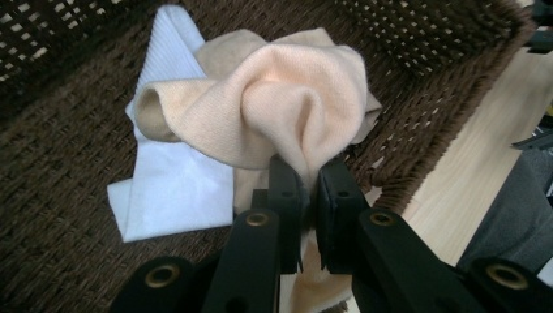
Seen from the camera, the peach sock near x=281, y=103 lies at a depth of 0.087 meters.
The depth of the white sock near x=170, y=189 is 0.225 meters.
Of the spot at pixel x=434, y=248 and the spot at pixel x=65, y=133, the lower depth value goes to the spot at pixel x=65, y=133.
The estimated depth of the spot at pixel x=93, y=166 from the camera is 0.225 meters.
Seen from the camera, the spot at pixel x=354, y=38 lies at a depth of 0.294 meters.
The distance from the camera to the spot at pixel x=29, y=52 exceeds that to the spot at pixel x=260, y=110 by 0.126 meters.
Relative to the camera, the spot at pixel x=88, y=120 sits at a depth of 0.228 meters.
